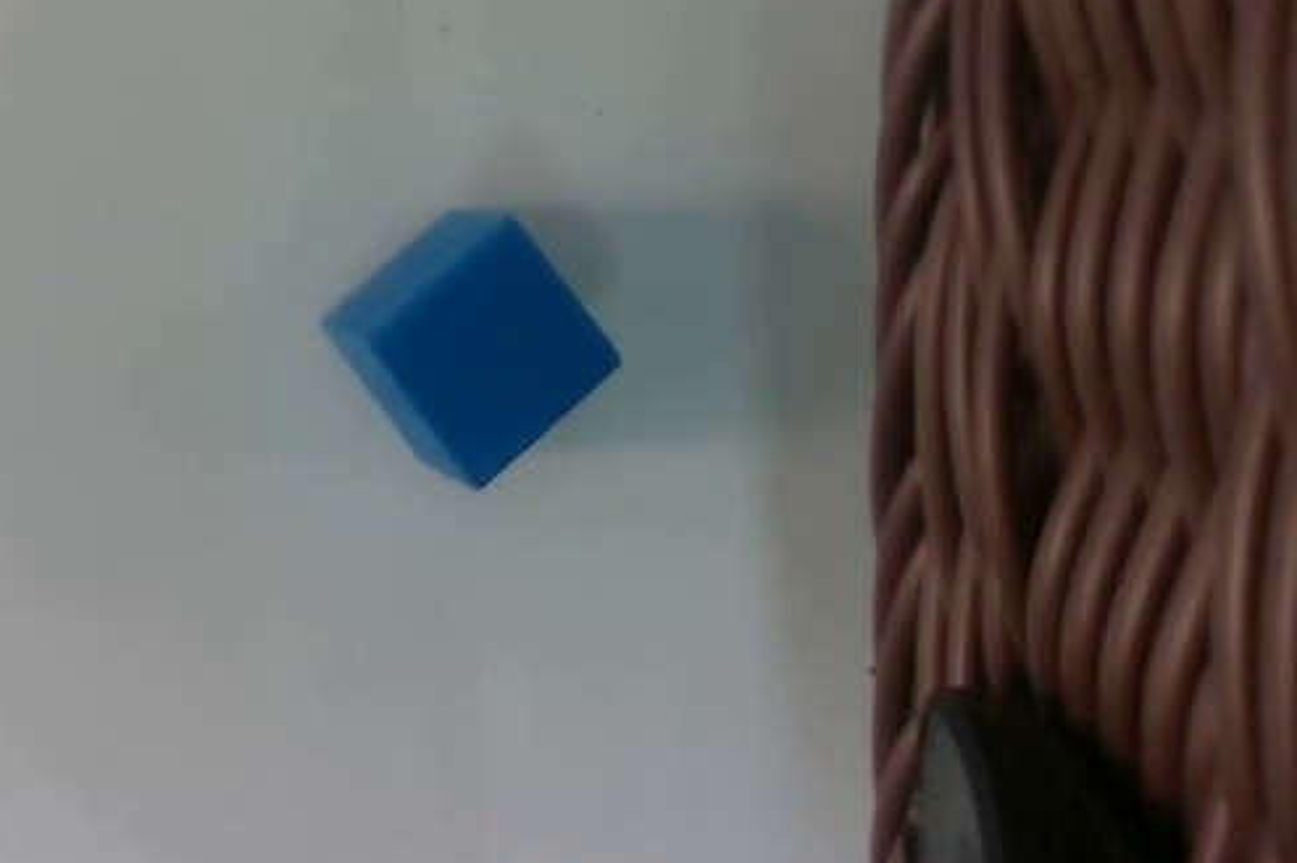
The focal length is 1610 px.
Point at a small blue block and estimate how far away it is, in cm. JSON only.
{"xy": [469, 345], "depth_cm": 24.2}
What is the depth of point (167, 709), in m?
0.256
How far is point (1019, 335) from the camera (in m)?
0.126
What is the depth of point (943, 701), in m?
0.113
